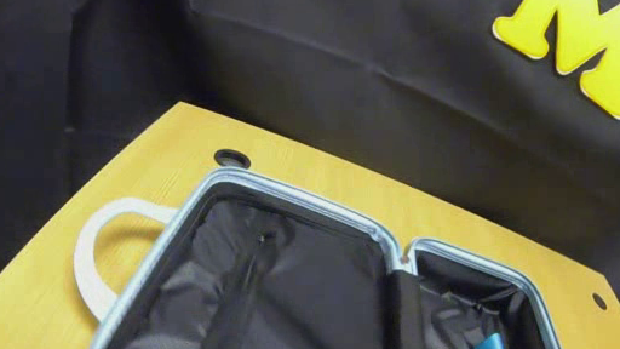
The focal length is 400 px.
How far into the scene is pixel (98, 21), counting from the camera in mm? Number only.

548

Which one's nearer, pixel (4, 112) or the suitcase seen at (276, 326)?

suitcase seen at (276, 326)

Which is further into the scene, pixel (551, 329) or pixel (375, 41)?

pixel (375, 41)

